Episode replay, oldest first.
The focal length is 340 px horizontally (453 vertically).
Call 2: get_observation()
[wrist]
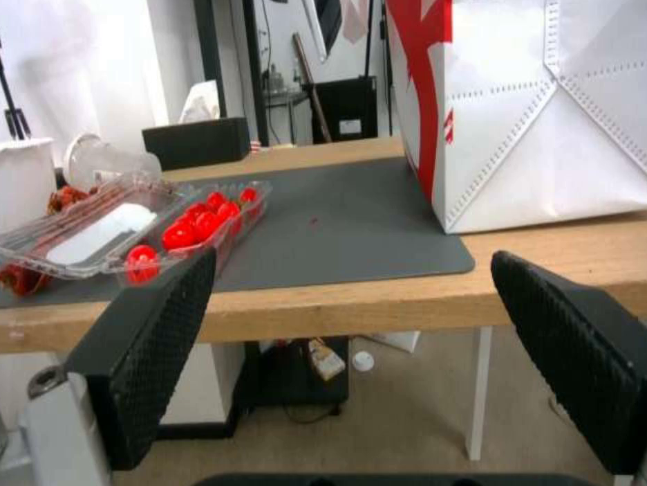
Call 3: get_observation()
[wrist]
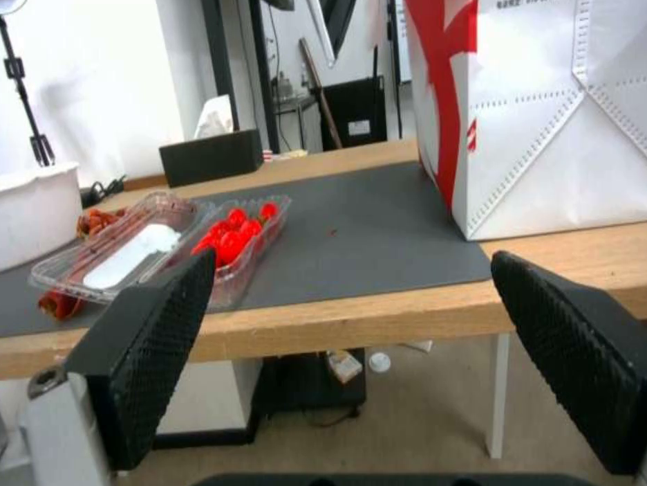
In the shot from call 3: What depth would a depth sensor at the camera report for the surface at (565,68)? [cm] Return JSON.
{"answer_cm": 27.1}
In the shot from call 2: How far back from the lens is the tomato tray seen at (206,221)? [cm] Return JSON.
{"answer_cm": 34.1}
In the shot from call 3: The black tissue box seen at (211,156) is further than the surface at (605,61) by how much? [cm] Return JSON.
{"answer_cm": 54.8}
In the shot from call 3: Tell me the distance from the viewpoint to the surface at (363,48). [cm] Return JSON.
{"answer_cm": 264.5}
